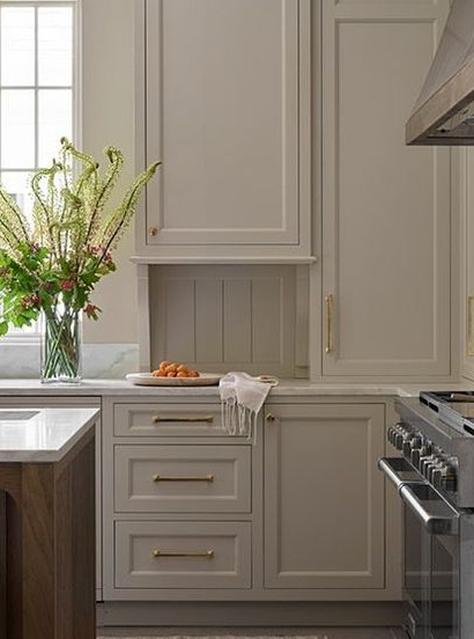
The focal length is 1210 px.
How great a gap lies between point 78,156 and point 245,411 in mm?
1146

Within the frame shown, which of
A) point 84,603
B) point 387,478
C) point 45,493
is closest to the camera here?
point 45,493

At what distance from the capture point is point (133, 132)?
4983 mm

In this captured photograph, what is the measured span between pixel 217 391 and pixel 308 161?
946 millimetres

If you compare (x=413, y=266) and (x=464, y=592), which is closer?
(x=464, y=592)

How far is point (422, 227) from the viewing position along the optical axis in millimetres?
4656

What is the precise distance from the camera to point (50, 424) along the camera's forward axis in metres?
3.16

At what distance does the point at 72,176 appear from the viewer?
501 centimetres

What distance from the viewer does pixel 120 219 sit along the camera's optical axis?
4.65 metres

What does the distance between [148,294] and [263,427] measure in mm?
762

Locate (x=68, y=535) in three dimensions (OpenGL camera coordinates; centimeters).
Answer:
(-42, -54, -305)

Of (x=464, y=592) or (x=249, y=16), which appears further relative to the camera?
(x=249, y=16)

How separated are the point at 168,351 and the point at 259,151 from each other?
3.01ft

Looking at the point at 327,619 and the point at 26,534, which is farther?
the point at 327,619

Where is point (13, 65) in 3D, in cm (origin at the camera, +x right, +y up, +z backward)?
(-94, 107, -510)

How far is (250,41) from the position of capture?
4.65 meters

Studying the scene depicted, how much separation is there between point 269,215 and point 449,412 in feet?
4.92

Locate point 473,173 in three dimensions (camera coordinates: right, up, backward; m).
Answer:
(0.85, 0.53, -4.38)

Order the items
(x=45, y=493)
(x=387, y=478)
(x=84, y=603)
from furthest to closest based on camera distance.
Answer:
(x=387, y=478) → (x=84, y=603) → (x=45, y=493)

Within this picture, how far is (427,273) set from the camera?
15.3ft

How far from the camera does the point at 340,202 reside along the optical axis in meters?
4.66

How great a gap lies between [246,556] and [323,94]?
1.77 m

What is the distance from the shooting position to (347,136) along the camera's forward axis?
466 cm
